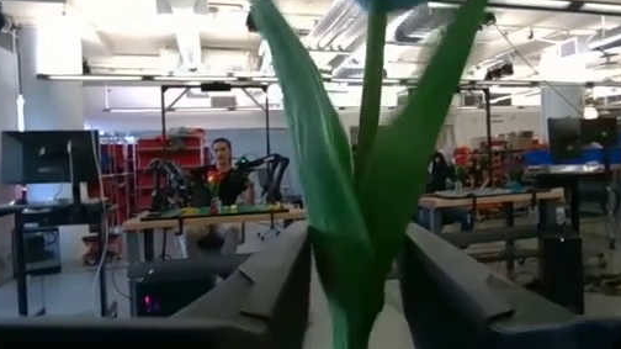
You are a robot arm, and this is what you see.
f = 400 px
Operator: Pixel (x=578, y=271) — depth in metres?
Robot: Approx. 3.29 metres.
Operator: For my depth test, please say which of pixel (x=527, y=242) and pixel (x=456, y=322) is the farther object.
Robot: Pixel (x=527, y=242).
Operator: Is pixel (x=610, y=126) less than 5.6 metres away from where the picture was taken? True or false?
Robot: True.
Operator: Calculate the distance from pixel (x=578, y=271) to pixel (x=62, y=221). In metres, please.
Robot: Approx. 4.12 metres.
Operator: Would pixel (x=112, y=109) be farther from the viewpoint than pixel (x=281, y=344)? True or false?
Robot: True.
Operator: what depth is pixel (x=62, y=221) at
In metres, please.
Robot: Approx. 2.93 metres.
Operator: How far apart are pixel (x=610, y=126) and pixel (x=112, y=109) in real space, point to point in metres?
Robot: Approx. 5.70 metres.
